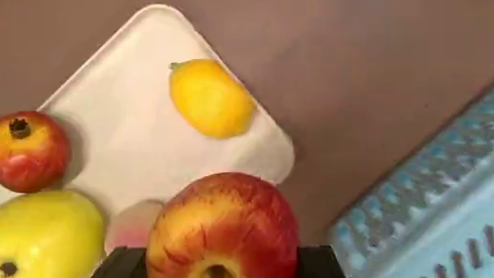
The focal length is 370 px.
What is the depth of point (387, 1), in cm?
35.8
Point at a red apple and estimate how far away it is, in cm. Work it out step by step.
Pixel: (220, 257)
Endpoints: (148, 255), (296, 267)
Apparent span = √((296 − 148)² + (267 − 255)²) = 148 px
Real span ≈ 5.1 cm
Depth = focal length × real span / apparent span = 370 × 5.1 / 148 = 12.7 cm
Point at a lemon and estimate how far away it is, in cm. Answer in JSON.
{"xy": [211, 100], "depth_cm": 32.1}
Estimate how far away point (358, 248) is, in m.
0.294
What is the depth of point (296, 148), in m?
0.384
